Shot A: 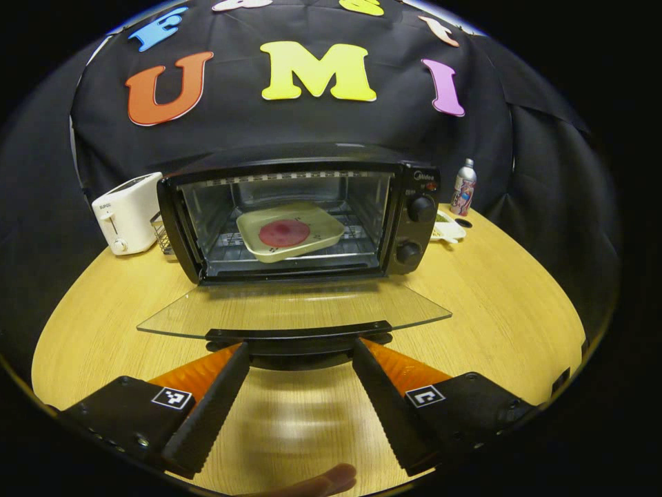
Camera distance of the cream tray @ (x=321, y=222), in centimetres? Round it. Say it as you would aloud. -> thirty-two centimetres
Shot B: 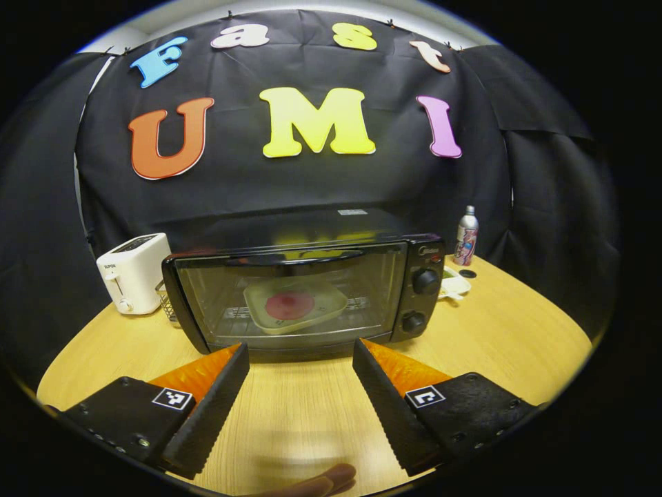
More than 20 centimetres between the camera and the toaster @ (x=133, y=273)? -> yes
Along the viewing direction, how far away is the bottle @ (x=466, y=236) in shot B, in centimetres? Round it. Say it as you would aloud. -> forty-nine centimetres
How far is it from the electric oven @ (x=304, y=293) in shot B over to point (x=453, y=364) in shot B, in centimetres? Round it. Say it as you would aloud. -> twenty-three centimetres
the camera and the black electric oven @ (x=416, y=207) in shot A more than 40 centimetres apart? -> no
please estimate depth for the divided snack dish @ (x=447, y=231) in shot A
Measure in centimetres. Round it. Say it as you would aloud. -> forty-one centimetres
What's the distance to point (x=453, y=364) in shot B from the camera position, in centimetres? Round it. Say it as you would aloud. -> twenty-three centimetres
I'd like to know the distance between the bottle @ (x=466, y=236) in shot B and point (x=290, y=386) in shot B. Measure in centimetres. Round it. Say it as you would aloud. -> fifty-three centimetres
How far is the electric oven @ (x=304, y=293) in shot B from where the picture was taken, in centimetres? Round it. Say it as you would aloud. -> twenty-two centimetres
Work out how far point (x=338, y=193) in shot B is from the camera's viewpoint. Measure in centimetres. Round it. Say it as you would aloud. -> fifty-eight centimetres
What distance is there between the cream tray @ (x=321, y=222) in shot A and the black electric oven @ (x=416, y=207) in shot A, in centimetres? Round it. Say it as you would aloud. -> fourteen centimetres
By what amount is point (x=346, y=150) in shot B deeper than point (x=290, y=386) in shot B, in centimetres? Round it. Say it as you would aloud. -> thirty-four centimetres
